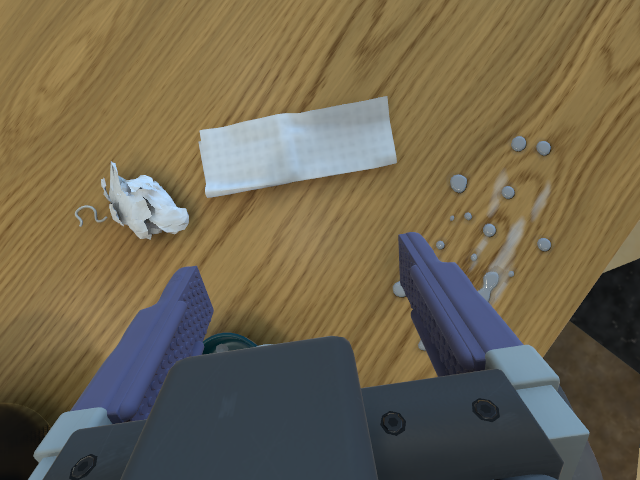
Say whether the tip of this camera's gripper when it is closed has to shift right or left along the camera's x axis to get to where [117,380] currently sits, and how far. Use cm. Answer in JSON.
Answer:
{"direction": "left", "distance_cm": 5.0}

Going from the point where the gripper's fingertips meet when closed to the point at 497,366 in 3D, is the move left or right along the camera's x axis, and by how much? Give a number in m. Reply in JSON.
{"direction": "right", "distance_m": 0.053}

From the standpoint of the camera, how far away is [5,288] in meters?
0.26

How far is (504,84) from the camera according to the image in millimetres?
253

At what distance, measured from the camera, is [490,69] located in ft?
0.83

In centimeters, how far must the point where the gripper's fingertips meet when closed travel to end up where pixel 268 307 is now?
10.5

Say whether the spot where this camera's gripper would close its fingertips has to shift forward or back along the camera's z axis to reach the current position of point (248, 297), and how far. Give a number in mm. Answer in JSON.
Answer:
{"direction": "forward", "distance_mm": 95}

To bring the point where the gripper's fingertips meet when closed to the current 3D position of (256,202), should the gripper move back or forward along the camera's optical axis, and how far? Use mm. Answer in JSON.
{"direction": "forward", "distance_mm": 98}

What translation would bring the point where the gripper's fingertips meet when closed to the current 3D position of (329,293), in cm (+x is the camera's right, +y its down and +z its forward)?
(1.6, 2.5, 9.3)

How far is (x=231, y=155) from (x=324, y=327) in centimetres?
15.4

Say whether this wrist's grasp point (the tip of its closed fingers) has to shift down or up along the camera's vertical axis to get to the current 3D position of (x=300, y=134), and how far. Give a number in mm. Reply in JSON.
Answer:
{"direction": "up", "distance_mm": 99}

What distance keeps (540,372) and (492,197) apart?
0.20 meters

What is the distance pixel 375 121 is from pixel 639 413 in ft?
4.22

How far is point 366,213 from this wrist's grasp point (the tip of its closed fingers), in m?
0.11

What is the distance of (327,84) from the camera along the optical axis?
0.26 metres

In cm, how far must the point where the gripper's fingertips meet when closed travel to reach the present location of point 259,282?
10.4

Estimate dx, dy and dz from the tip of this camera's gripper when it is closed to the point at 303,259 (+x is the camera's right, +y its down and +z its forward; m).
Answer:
(-0.004, -0.001, 0.095)

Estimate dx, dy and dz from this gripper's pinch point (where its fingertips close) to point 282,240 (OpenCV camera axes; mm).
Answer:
(-21, -16, 96)

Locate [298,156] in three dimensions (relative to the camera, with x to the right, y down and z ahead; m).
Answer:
(-0.017, -0.065, 0.250)

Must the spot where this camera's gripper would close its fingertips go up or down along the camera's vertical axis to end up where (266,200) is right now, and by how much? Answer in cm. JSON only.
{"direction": "up", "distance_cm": 4.8}
